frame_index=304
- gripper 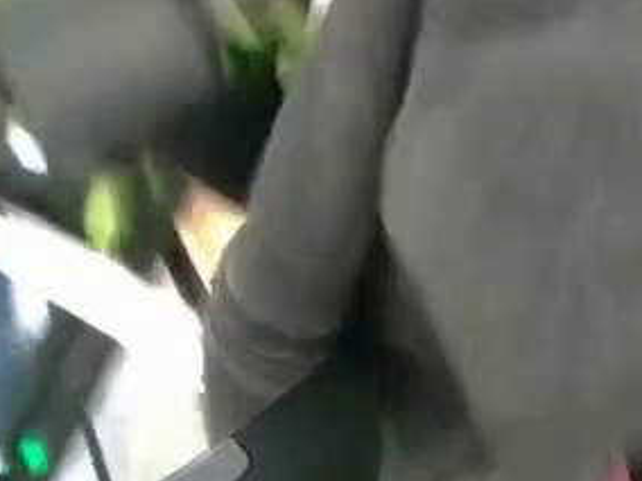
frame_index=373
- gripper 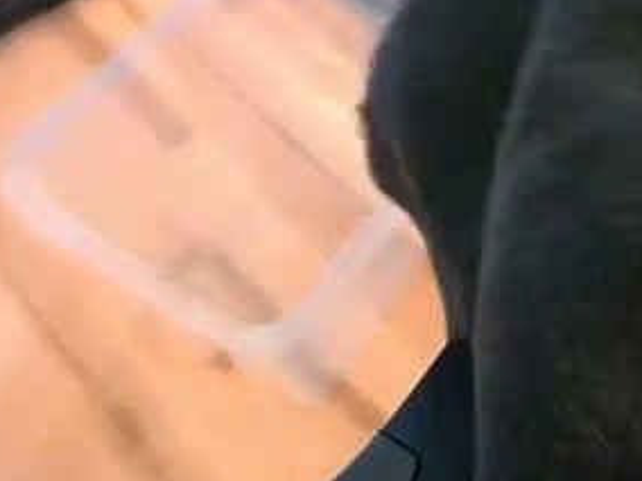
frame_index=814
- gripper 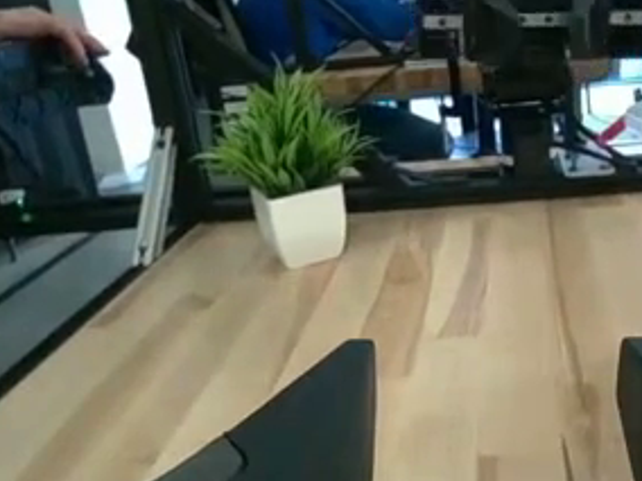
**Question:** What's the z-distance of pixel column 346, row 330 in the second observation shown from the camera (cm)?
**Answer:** 48.2cm

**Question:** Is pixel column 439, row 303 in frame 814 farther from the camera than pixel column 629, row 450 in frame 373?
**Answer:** yes

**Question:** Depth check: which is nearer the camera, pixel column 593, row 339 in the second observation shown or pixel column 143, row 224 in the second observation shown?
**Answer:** pixel column 593, row 339 in the second observation shown

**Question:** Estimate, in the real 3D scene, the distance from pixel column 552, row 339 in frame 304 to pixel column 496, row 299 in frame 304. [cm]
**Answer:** 0.7cm

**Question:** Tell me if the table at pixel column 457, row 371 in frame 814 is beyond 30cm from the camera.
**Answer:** yes

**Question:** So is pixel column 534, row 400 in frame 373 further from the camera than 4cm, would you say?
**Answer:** yes

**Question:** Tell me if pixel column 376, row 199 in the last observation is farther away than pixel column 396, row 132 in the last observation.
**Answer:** no

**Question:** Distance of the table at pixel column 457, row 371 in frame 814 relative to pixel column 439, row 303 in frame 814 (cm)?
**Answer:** 9.7cm

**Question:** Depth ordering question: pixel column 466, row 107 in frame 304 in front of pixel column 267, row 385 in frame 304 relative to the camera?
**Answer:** yes

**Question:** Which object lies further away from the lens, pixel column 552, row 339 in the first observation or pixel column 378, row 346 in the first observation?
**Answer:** pixel column 378, row 346 in the first observation

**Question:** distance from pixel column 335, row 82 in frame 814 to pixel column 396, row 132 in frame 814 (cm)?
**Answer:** 20.4cm

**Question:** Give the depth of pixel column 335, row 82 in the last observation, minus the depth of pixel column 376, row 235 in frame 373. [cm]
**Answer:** 130.5cm

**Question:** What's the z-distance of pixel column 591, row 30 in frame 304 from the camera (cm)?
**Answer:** 6.5cm

